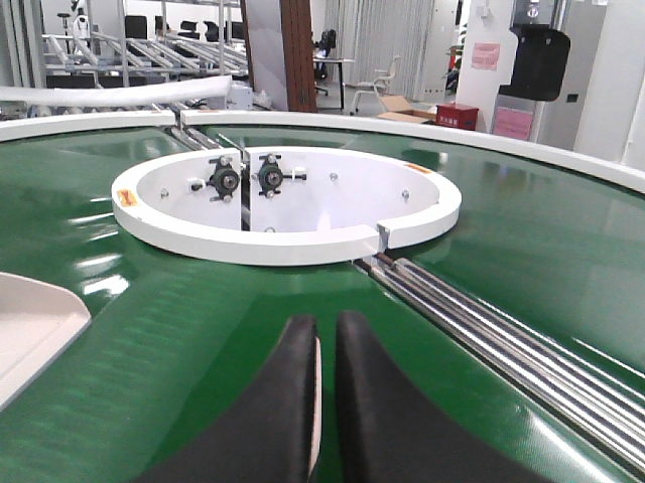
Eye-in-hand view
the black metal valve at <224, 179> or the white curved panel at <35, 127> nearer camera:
The black metal valve
